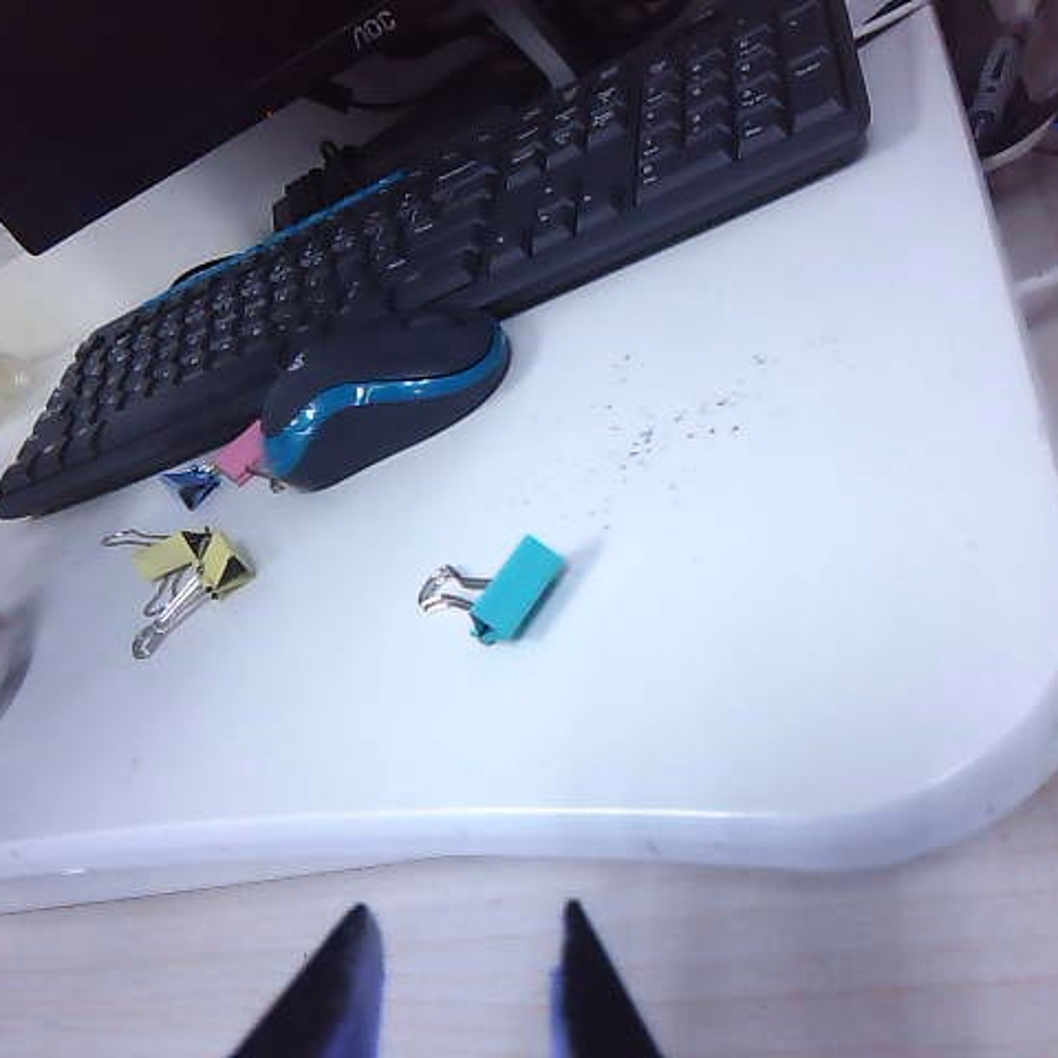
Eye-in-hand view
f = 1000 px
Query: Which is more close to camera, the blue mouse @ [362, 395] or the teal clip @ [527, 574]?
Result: That would be the teal clip.
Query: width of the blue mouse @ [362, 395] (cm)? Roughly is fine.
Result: Around 5 centimetres across.
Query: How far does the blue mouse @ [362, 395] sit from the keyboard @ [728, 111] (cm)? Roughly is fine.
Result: Around 16 centimetres.
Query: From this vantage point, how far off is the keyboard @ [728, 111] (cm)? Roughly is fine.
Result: 36 centimetres, roughly.
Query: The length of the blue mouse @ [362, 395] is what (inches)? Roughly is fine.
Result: Best guess, 4 inches.
